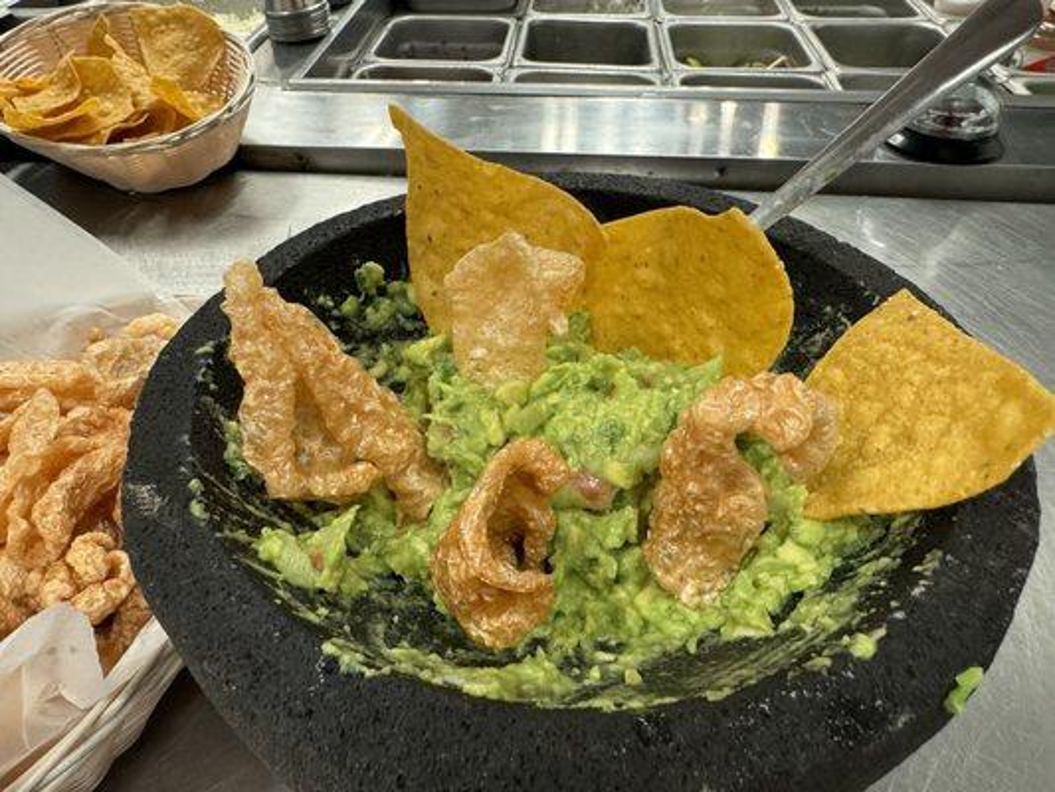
- From this vantage point, how far off is the tortilla chip at 921,414? Use mm.
= 284
- Determine whether the point at 814,670 is positioned at a distance of less than 500 millimeters from the camera. Yes or no?
= Yes
- Looking at this photo, what's the depth of the mashed avocado? Use mm.
= 289
